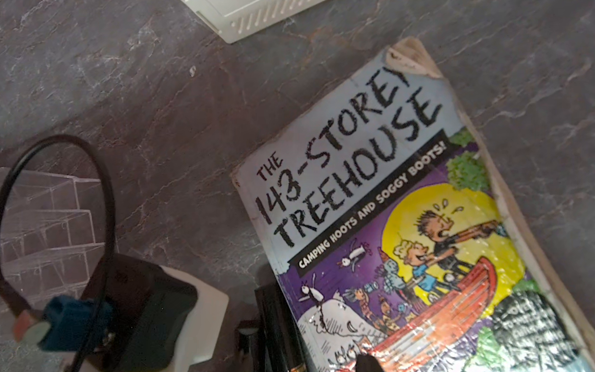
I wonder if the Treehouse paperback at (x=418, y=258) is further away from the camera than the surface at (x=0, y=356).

nope

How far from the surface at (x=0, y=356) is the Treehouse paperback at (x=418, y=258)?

~0.365 m

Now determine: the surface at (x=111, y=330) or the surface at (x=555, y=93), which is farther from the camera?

the surface at (x=555, y=93)

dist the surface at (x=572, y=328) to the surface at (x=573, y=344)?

~0.009 m

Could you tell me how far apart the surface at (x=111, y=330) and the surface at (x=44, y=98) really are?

~0.265 m

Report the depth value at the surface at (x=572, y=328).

~0.125 m

